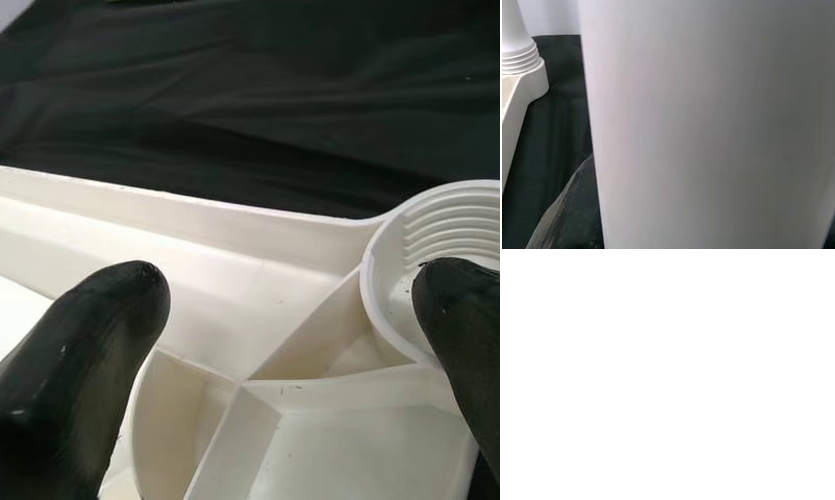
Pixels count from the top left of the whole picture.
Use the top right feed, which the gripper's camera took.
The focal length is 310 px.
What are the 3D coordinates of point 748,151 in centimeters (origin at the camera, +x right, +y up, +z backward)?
(1.2, -0.4, -4.9)

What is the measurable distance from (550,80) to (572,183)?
0.303 m

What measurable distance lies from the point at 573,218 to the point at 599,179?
11 millimetres

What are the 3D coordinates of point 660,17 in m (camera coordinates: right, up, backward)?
(-0.001, 0.014, -0.041)

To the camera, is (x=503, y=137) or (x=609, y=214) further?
(x=503, y=137)

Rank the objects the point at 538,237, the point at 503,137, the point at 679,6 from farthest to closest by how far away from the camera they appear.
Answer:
the point at 503,137 → the point at 538,237 → the point at 679,6

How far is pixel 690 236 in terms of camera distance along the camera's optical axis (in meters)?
0.052

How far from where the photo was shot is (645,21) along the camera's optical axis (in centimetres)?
4.2

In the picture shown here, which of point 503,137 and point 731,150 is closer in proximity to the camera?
point 731,150

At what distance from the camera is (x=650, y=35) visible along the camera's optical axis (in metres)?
0.043

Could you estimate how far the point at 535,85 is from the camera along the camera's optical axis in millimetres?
312

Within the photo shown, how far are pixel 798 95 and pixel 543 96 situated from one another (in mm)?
314

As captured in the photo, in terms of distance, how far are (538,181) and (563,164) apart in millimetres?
23

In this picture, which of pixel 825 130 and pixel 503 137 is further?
pixel 503 137

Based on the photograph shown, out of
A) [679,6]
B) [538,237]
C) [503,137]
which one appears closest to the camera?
[679,6]

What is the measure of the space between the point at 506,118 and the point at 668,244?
0.239 meters

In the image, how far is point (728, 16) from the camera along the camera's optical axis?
0.132 feet

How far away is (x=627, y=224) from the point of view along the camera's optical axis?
54 mm

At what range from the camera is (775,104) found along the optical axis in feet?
0.151

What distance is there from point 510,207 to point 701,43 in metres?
0.205

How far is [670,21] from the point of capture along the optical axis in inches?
1.61

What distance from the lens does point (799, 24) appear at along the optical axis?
0.042 metres

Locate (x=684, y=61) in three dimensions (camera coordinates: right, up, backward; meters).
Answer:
(0.002, 0.009, -0.043)
